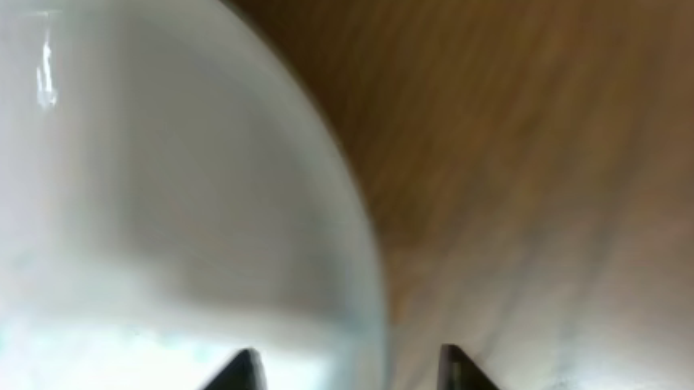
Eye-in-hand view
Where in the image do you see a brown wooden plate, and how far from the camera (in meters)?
Not in the image
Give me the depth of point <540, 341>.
~0.136 meters
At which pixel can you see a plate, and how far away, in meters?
<74, 203>, 0.139 meters
